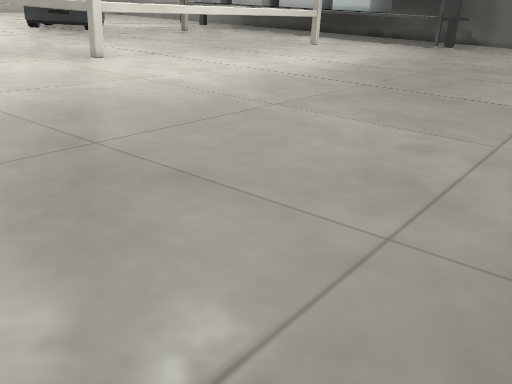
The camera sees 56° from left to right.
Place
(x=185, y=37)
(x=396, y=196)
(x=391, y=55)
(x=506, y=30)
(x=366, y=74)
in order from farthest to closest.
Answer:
(x=506, y=30)
(x=185, y=37)
(x=391, y=55)
(x=366, y=74)
(x=396, y=196)

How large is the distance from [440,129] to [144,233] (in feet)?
2.618

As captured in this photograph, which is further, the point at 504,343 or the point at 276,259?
the point at 276,259

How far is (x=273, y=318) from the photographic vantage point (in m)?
0.405

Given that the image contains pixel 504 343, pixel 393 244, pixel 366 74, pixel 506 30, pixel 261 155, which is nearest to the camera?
pixel 504 343

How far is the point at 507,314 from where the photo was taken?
0.427 m

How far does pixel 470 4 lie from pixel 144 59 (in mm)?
3242

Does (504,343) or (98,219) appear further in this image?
(98,219)

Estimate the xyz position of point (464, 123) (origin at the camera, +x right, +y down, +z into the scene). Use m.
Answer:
(0.503, -0.165, 1.167)

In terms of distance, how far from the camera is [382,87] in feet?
5.393

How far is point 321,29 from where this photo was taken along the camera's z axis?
4.990 meters

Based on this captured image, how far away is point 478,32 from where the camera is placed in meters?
4.116

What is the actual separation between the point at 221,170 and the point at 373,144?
34.6 centimetres

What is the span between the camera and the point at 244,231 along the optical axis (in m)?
0.556

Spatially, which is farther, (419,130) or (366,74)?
(366,74)

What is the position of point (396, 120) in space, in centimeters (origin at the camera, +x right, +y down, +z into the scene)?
(33.7, -17.2, 116.0)

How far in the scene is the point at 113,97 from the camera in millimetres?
1250

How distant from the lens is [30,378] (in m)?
0.328

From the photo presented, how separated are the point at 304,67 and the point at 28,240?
1.722 metres

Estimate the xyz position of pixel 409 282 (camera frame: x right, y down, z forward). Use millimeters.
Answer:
(149, 88, 469)

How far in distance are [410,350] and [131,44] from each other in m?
2.601

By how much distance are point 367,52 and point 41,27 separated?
2.383 m

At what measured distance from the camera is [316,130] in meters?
1.026
